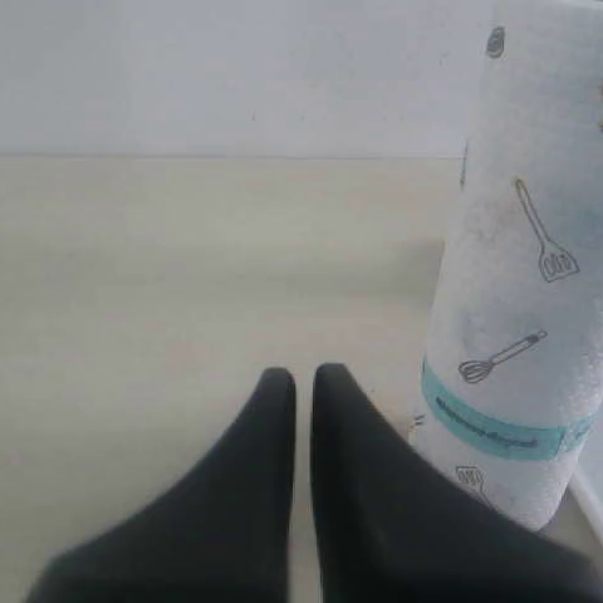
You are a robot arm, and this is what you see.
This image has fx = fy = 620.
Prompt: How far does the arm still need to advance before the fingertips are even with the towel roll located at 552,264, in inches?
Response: 4.0 inches

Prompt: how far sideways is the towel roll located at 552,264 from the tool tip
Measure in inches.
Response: Right 3.3 inches

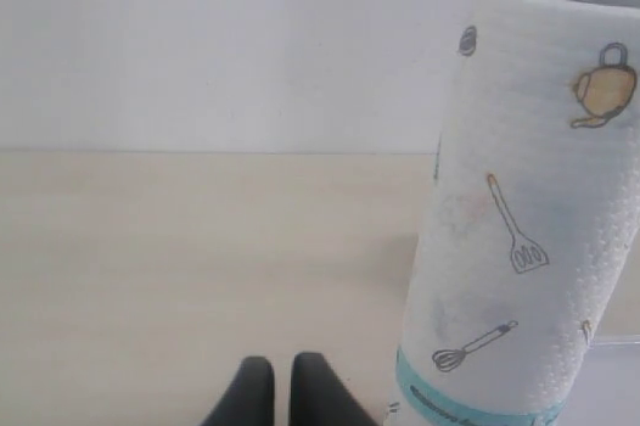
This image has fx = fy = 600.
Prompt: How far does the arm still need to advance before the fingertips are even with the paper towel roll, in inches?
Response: 4.0 inches

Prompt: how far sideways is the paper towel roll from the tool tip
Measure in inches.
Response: Right 3.4 inches

